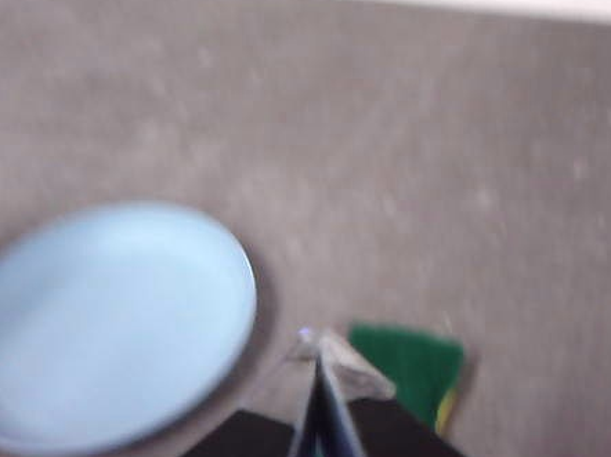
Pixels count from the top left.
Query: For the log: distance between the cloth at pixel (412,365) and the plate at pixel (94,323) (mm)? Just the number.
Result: 220
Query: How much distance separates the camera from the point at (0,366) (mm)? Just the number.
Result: 412
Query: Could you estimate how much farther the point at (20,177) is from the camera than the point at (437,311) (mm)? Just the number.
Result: 145
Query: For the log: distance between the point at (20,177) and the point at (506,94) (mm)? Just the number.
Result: 453
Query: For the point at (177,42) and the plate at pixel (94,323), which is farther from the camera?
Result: point at (177,42)
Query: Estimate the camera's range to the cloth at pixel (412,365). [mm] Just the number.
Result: 351
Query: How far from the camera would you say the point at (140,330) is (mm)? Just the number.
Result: 424
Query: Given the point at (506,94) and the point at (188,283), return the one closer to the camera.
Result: point at (188,283)
